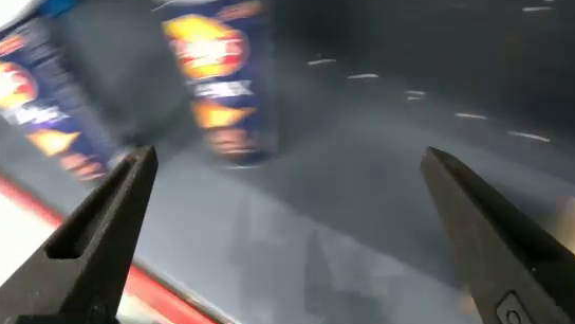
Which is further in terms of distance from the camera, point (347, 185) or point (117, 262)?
point (347, 185)

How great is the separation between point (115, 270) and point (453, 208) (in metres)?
0.096

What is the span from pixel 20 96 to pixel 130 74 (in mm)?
253

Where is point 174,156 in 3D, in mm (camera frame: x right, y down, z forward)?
(-131, -7, 394)

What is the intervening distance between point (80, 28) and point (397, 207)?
0.532 metres

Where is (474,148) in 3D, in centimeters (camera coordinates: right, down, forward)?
(20.2, -1.4, 38.6)

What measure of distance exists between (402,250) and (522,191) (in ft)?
0.490

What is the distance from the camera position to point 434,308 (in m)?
0.317

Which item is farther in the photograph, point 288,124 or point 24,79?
point 288,124

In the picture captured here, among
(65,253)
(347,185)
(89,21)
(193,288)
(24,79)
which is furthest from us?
(89,21)

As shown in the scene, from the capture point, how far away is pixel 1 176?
15.02 inches

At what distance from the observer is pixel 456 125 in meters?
0.382

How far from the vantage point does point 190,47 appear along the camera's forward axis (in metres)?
0.228

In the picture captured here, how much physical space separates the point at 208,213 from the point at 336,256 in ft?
0.455

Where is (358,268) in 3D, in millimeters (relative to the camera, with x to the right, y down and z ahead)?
(68, 102, 335)

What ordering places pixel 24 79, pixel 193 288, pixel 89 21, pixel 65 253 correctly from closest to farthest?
pixel 65 253
pixel 24 79
pixel 193 288
pixel 89 21

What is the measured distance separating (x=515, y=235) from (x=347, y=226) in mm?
275

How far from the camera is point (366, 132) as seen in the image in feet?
1.386

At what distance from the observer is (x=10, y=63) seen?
0.676 ft

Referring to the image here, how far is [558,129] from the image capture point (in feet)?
1.082

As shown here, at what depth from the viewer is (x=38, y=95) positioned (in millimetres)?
233

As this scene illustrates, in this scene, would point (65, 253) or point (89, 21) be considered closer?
point (65, 253)

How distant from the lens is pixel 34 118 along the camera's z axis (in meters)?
0.246
